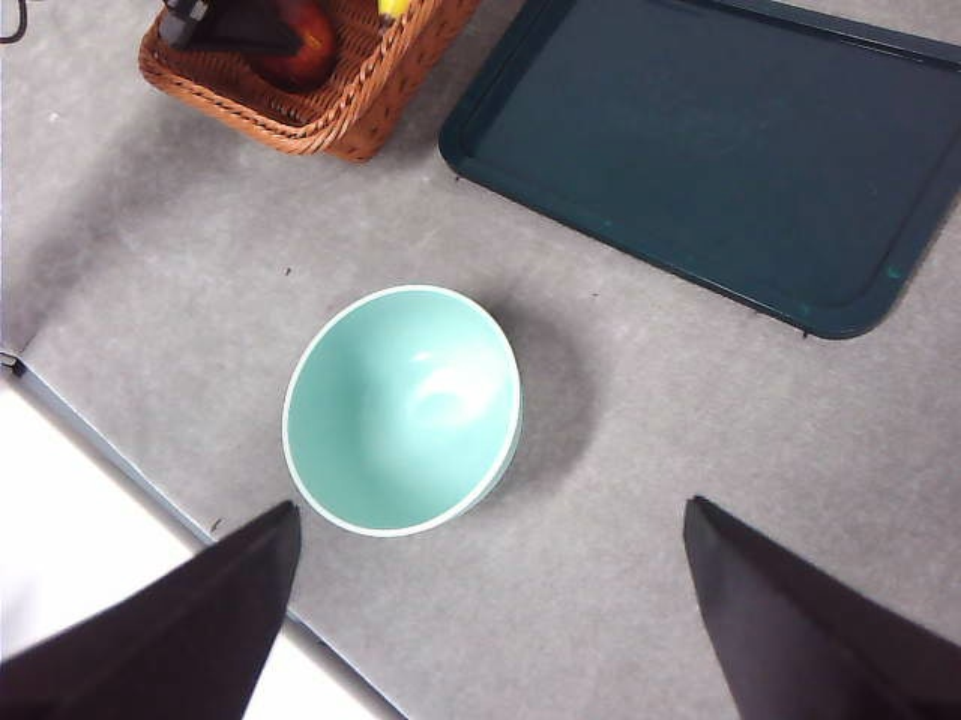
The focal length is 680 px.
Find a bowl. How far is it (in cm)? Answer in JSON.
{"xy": [403, 410], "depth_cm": 36.4}
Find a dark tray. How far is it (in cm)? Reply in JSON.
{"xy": [721, 150], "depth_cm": 36.0}
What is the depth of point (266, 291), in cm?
42.9
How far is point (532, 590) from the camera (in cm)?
32.3
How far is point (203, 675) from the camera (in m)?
0.089
